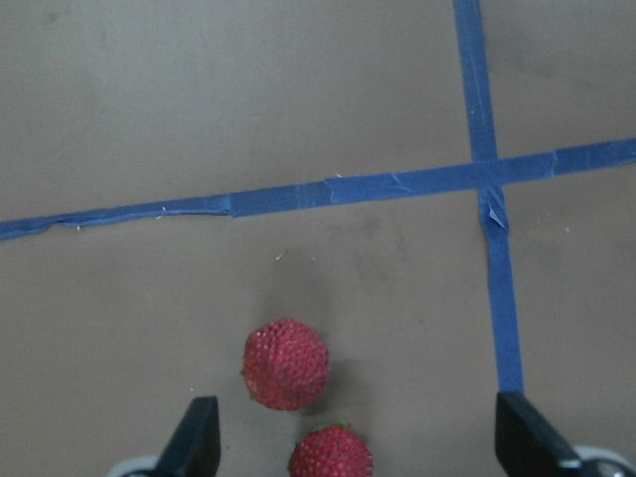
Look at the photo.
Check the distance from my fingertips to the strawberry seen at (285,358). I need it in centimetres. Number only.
3.0

